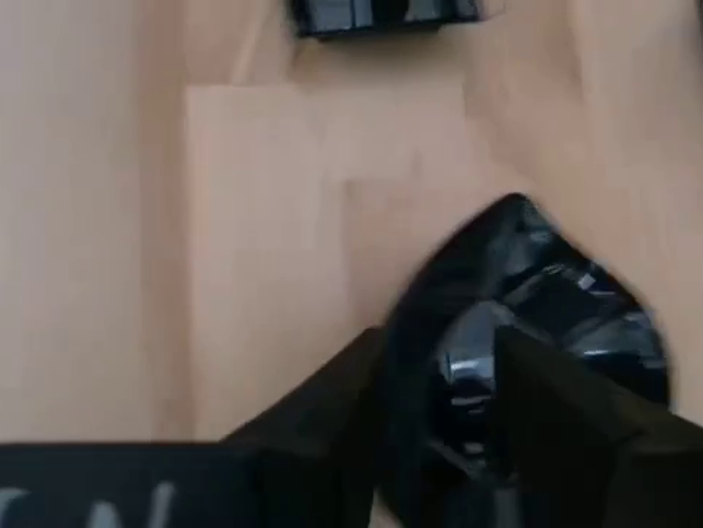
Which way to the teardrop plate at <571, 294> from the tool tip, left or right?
right
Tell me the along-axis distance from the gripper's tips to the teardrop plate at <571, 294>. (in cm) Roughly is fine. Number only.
2
